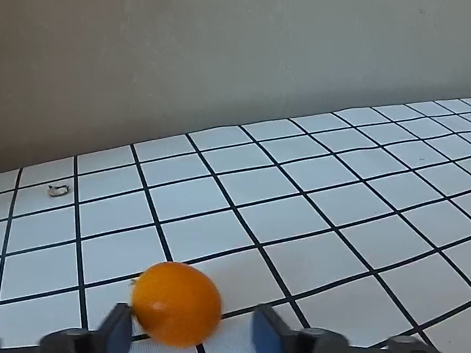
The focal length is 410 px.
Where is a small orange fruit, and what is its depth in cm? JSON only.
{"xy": [174, 301], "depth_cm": 15.1}
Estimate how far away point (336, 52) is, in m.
0.359
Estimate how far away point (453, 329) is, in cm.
15.6
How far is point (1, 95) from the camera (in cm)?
30.7
